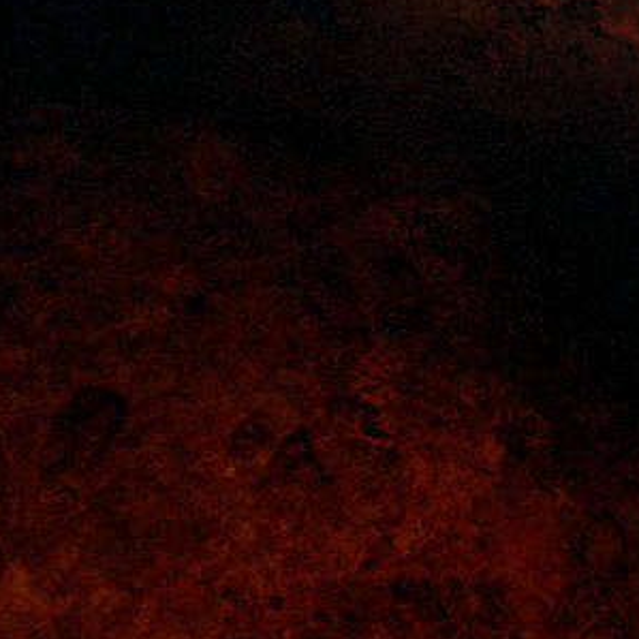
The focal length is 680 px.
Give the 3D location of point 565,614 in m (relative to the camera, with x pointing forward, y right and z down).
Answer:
(2.14, 0.85, 1.02)

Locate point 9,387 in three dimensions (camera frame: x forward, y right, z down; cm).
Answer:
(256, -101, 26)

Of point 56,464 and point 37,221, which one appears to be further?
point 37,221

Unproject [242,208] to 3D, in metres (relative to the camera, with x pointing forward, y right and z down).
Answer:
(3.07, -0.28, -0.42)

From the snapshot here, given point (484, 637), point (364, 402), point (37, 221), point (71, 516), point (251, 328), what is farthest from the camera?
point (37, 221)

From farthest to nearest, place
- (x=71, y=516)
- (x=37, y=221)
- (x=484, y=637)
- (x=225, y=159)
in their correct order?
(x=225, y=159) > (x=37, y=221) > (x=71, y=516) > (x=484, y=637)

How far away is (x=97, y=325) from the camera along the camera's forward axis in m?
2.75

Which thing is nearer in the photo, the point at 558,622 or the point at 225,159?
the point at 558,622

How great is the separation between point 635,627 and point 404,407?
3.86 feet

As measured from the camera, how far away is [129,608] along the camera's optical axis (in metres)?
2.13

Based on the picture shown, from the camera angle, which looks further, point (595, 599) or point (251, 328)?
point (251, 328)

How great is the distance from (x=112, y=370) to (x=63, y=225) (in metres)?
0.68

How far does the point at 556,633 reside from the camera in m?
2.10

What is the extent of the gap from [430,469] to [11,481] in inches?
53.6

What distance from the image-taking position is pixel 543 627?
6.95ft

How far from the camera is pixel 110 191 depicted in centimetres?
310

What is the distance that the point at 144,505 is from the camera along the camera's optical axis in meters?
2.32

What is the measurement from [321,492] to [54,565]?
33.0 inches

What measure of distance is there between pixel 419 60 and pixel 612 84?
1.34 m

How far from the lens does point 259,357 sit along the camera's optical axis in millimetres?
2649

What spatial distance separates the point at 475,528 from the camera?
88.4 inches

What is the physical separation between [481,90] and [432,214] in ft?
5.27

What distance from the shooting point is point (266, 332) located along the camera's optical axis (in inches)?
107
